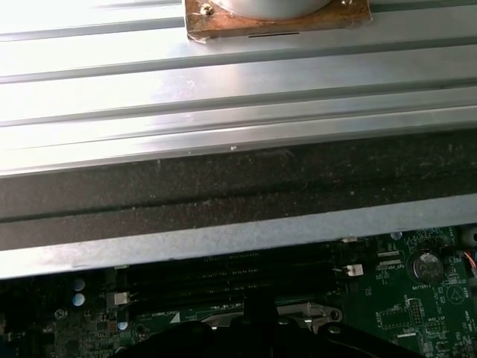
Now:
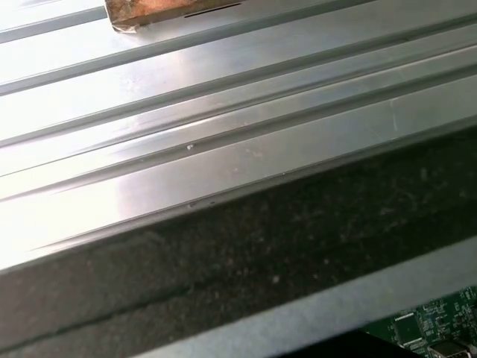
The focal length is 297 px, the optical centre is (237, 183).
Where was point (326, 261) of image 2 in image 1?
[383, 189]
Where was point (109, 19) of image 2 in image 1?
[185, 28]
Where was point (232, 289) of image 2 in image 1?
[326, 193]
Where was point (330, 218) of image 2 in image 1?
[390, 162]
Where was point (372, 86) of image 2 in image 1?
[405, 122]
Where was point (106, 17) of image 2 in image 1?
[182, 26]
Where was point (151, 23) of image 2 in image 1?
[220, 37]
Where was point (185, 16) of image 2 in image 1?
[250, 36]
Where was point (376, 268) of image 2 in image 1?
[413, 199]
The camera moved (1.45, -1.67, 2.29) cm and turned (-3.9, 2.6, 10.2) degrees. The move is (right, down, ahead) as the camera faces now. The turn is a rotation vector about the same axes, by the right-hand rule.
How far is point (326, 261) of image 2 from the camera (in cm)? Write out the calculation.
Match in image 1: (383, 189)
Lens distortion: small
Without the rotation = (383, 189) rotated by (3.9, -2.6, -10.2) degrees = (364, 145)
Disparity in y = 145 − 261 = -116 px
Pixels from centre = 145 − 183 = -38 px
Depth = (focal length × move down − pixels from centre × move ahead) / disparity = (297 × (-1.67) − (-38) × 2.29) / (-116) = (-495.99 − (-87.02)) / (-116) = -408.97 / (-116) = 3.5 cm
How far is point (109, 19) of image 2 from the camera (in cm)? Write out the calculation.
Match in image 1: (185, 28)
Lens distortion: small
Without the rotation = (185, 28) rotated by (3.9, -2.6, -10.2) degrees = (139, 13)
Disparity in x = 139 − 109 = 30 px
Pixels from centre = 139 − 237 = -98 px
Depth = (focal length × move right − pixels from centre × move ahead) / disparity = (297 × 1.45 − (-98) × 2.29) / 30 = (430.65 − (-224.42)) / 30 = 655.07 / 30 = 21.8 cm
